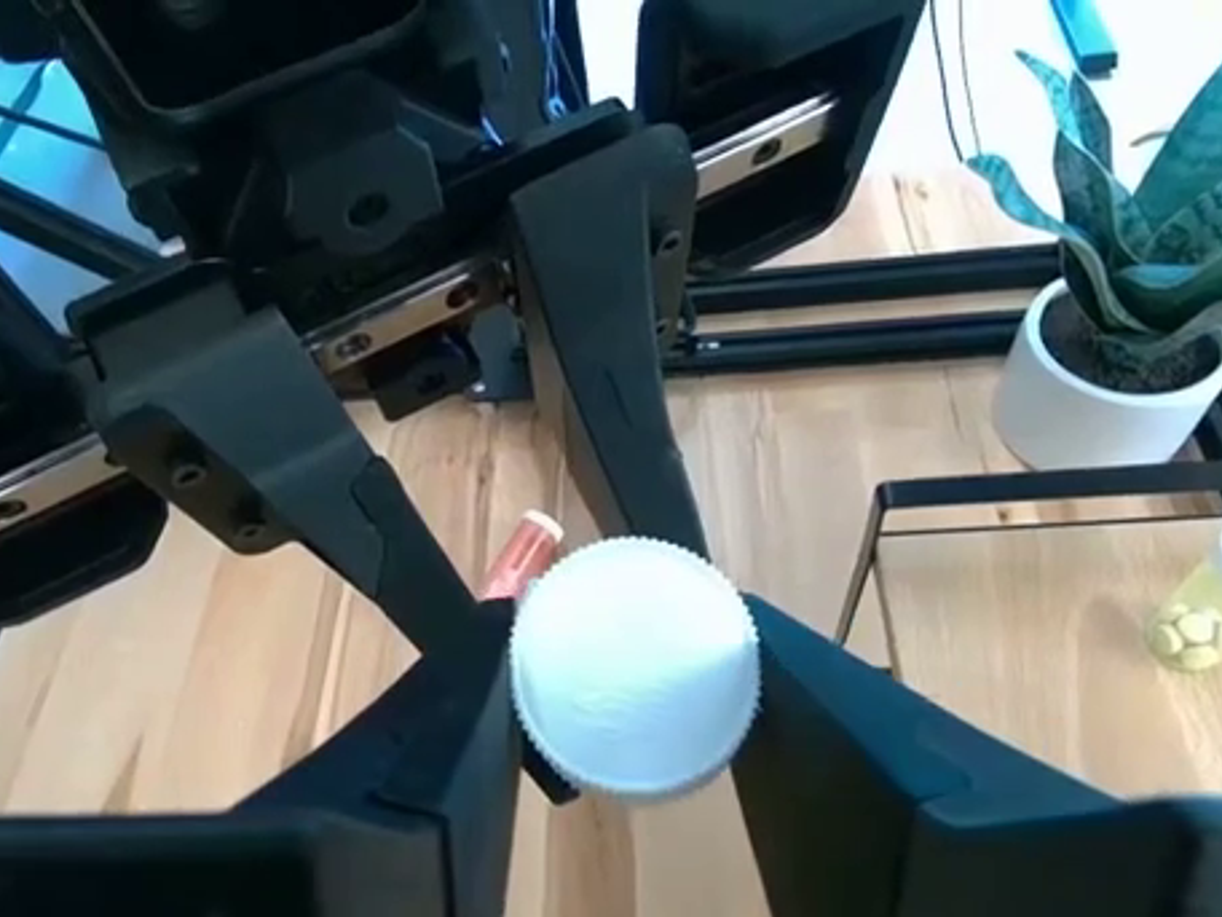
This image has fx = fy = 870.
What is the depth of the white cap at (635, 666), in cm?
8.8
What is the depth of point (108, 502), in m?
0.136
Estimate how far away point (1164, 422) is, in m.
0.437
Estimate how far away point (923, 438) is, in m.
0.514
